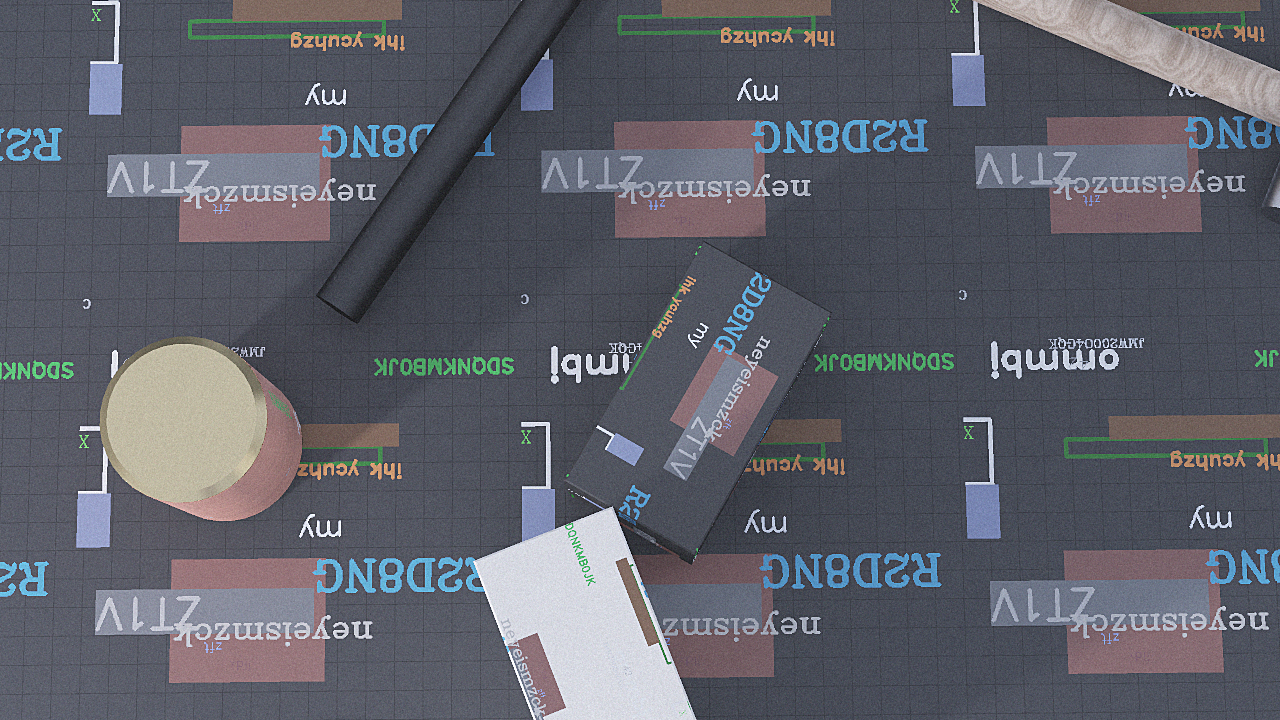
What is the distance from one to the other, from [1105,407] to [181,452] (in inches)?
17.49

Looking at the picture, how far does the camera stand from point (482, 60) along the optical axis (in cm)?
108.4

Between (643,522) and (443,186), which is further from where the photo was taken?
(443,186)

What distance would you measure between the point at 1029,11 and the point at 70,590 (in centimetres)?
54.8

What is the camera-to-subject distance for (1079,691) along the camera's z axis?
3.467 ft

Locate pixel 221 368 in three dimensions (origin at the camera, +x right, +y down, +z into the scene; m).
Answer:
(-0.185, 0.004, 0.970)

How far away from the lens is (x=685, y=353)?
100.6cm

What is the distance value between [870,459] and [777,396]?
92 millimetres

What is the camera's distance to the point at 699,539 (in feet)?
3.259

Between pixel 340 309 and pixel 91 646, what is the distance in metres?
0.202

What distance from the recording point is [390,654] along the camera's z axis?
3.477ft

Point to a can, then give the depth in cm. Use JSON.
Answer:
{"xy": [200, 429], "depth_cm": 96.6}

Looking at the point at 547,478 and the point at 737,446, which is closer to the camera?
the point at 737,446

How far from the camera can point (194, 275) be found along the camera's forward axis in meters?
1.088

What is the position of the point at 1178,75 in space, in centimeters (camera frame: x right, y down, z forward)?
(26.5, -14.0, 108.3)

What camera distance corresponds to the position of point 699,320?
3.309ft

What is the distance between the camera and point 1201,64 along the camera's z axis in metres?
1.078

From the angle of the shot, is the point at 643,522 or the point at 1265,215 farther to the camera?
the point at 1265,215
